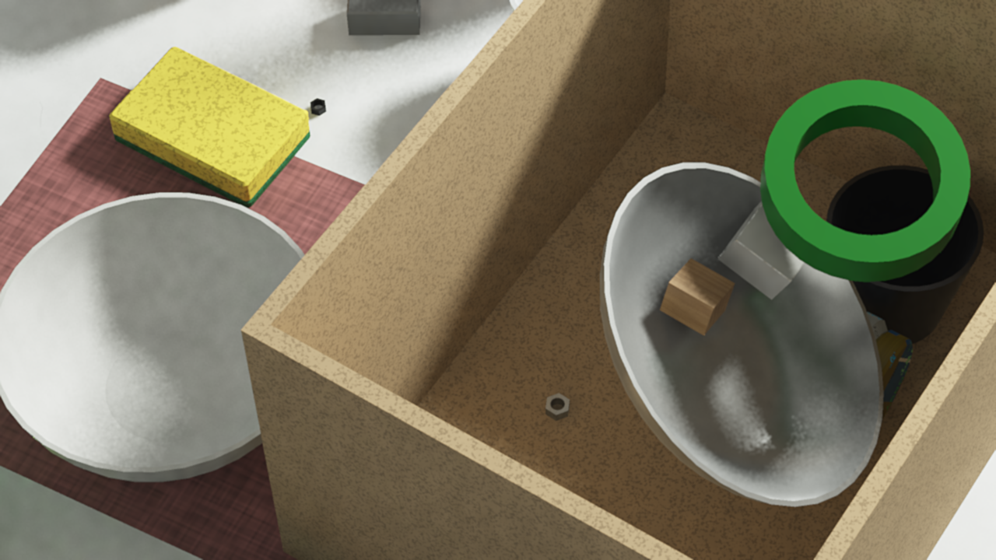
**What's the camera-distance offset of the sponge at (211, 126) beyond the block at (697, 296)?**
~0.23 m

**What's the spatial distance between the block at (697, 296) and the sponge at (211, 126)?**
~0.37 m

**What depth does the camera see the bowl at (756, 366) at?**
~1.30 m

